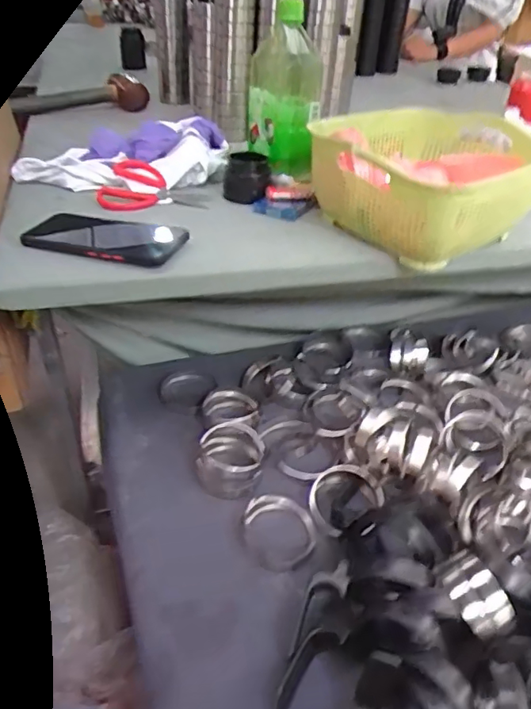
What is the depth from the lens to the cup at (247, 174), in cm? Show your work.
Opposite edges: (247, 151), (247, 205)
Actual span across the line of sight ≈ 7.5 cm
Apparent span = 205 - 151 = 54 px
Focal length ≈ 540 px
Depth = focal length * actual span / apparent span = 540 * 7.5 / 54 = 75.0 cm
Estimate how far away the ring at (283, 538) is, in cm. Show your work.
Opposite edges: (279, 495), (279, 572)
Actual span across the line of sight ≈ 7.4 cm
Apparent span = 572 - 495 = 77 px
Depth = focal length * actual span / apparent span = 540 * 7.4 / 77 = 51.9 cm
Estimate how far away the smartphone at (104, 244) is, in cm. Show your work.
Opposite edges: (25, 231), (179, 250)
Actual span across the line of sight ≈ 16.9 cm
Apparent span = sqrt((179 - 25)^2 + (250 - 231)^2) = 155 px
Depth = focal length * actual span / apparent span = 540 * 16.9 / 155 = 58.9 cm
